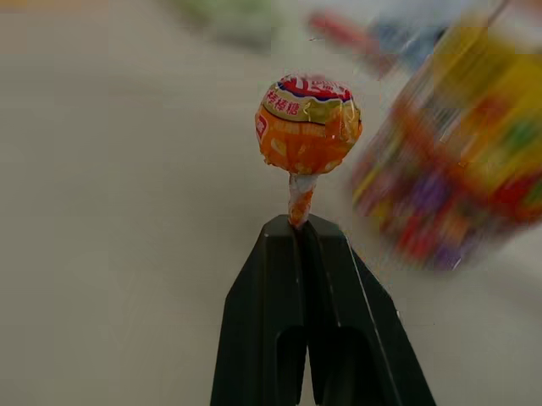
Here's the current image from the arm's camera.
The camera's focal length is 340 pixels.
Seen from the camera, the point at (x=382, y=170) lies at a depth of 241 mm.
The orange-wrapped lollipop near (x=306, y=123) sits 83 mm from the camera.
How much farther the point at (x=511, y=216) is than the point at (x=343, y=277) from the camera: 133 mm.
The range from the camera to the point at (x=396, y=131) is 226 mm.
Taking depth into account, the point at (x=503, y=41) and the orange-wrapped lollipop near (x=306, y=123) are 157 mm apart.
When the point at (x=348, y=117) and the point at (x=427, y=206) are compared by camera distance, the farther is the point at (x=427, y=206).
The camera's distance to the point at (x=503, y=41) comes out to 170 mm.
